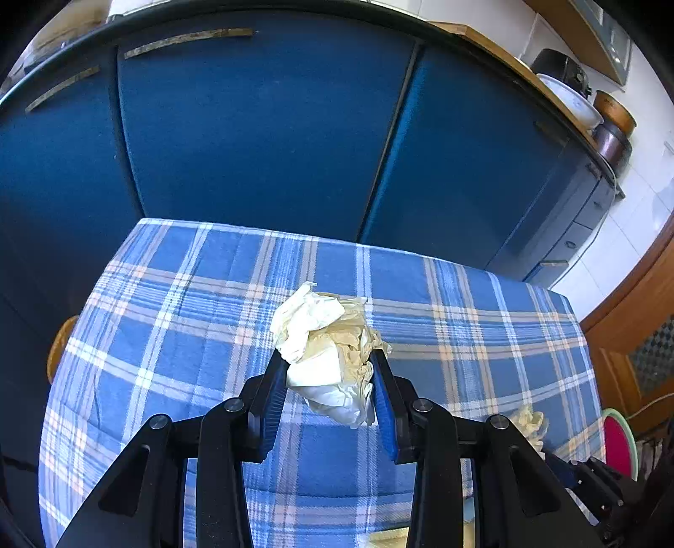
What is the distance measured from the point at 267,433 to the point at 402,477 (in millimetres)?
115

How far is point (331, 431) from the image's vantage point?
0.14m

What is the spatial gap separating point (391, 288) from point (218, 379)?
15.4cm

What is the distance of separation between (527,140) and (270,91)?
19.86 inches

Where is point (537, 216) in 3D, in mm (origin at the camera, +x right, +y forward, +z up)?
(612, 570, 213)

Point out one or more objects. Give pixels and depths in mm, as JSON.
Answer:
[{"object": "blue plaid tablecloth", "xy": [190, 337], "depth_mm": 164}, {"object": "crumpled pale-yellow paper wad", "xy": [327, 346], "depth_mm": 107}]

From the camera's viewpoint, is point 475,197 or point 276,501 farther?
point 475,197

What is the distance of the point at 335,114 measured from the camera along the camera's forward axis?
30.6cm

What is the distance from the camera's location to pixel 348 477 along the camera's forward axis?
12.6cm

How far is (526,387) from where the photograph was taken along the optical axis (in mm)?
176

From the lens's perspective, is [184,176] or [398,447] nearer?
[398,447]

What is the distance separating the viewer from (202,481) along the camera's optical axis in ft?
0.14

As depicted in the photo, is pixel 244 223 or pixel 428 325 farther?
pixel 244 223

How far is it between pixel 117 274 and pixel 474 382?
0.32 m

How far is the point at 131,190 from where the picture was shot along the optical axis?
0.30 metres

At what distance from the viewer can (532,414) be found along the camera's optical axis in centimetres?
15.8

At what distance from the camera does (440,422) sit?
0.216ft

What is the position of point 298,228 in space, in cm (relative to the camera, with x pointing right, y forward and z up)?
(-6.0, 46.6, 10.9)
